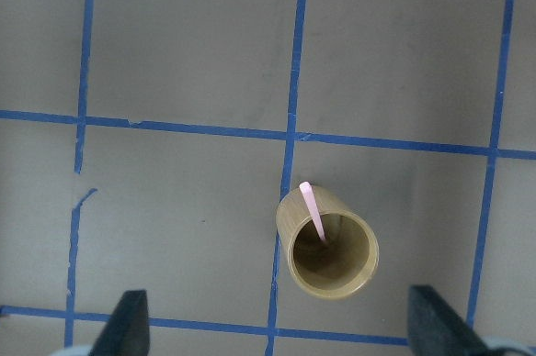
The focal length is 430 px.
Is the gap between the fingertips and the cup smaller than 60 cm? yes
